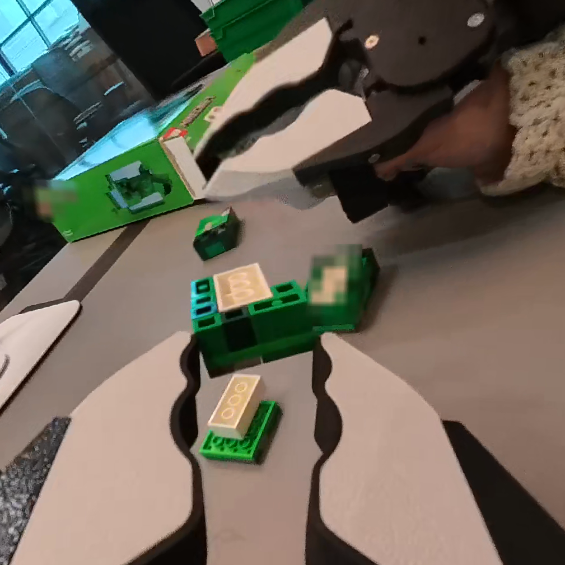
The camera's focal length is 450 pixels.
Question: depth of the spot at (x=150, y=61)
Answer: Close to 144.2cm.

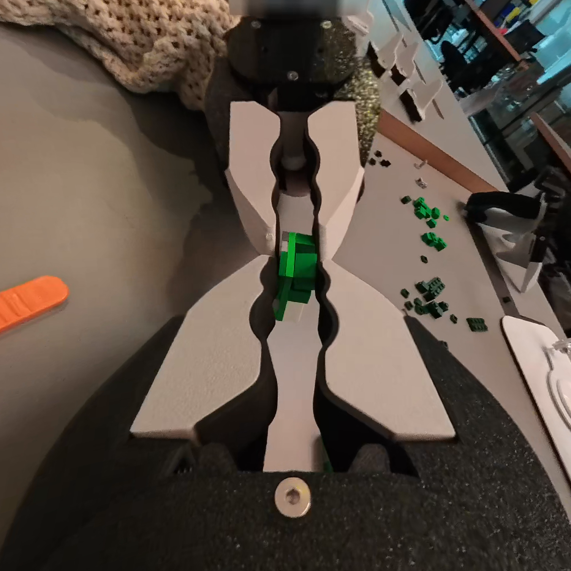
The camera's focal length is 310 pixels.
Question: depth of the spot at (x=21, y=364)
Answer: Close to 13.4cm.

